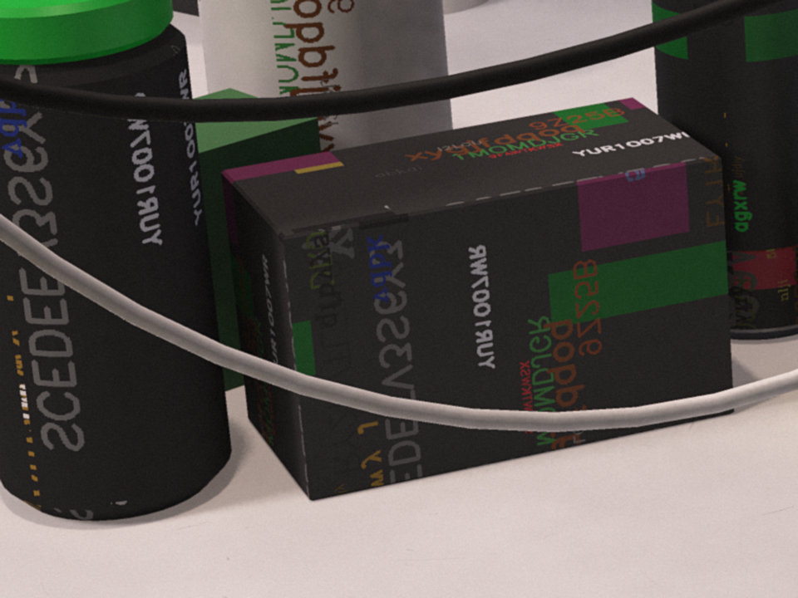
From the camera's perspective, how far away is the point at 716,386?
2.906 ft

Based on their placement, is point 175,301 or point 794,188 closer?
point 175,301

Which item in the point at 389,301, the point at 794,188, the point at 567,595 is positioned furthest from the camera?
the point at 794,188

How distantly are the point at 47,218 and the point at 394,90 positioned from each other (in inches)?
10.33

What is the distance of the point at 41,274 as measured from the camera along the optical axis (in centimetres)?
82.9

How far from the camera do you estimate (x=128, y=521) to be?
85.7cm

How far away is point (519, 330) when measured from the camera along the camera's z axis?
0.861 meters

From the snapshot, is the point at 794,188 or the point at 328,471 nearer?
the point at 328,471

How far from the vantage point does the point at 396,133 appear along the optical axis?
0.980 metres

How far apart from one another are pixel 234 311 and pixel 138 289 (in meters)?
0.102

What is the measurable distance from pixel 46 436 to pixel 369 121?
0.178 meters

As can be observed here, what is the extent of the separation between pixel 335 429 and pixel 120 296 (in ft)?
0.896

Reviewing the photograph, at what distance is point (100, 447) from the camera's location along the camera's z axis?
845 mm

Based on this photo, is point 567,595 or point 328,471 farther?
point 328,471

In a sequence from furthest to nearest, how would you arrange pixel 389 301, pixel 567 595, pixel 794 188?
pixel 794 188
pixel 389 301
pixel 567 595

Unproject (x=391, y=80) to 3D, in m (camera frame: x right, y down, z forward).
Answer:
(-0.002, -0.067, 0.974)

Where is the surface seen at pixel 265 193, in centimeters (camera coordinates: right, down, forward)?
(-3.6, -2.9, 86.6)

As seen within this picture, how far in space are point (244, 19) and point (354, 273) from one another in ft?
0.501

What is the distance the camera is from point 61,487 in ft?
2.792

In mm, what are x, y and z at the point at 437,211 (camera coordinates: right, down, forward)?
(10, -23, 843)

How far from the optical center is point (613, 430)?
2.887 feet

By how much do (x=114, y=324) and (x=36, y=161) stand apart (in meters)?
0.049

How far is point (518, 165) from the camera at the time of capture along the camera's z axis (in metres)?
0.870
